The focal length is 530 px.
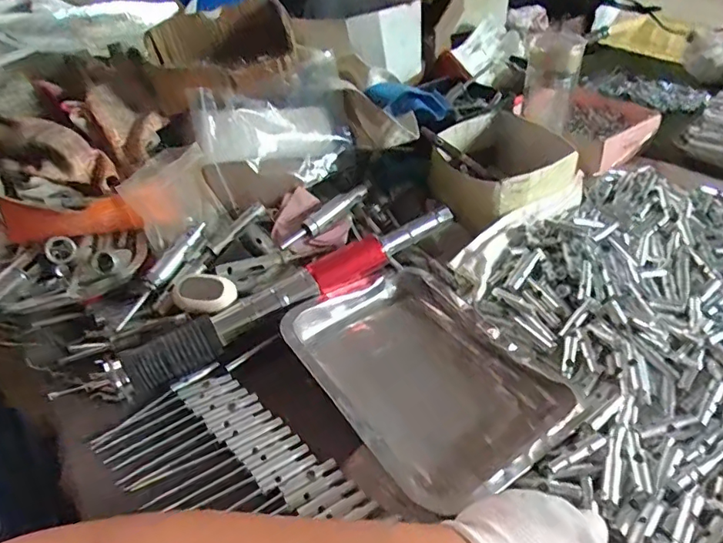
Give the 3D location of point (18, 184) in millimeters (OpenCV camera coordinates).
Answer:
(-354, -90, 537)

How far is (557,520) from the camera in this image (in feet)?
0.981

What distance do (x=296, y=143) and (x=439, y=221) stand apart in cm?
19.4

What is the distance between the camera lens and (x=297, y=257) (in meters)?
0.588

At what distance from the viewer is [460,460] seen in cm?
42.8

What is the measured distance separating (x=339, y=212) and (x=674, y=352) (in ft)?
1.207

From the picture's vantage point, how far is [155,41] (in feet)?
2.191

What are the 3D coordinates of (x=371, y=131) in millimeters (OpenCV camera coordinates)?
(13, -179, 672)

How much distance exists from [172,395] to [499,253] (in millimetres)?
371

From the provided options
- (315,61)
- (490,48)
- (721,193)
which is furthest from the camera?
(490,48)

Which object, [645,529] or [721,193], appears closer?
[645,529]

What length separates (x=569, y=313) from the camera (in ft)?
1.722

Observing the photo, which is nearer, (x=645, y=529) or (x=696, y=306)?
(x=645, y=529)

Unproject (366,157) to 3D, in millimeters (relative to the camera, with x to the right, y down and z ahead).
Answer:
(7, -157, 724)

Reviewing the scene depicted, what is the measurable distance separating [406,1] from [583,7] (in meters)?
0.595

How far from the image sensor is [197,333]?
0.495 metres

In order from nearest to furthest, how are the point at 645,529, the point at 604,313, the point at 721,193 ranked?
1. the point at 645,529
2. the point at 604,313
3. the point at 721,193

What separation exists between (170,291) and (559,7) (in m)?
1.014

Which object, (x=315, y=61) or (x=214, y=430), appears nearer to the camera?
(x=214, y=430)

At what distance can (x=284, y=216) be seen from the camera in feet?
2.019

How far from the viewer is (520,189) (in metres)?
0.599

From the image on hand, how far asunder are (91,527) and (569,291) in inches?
17.99

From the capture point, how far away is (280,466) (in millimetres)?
424
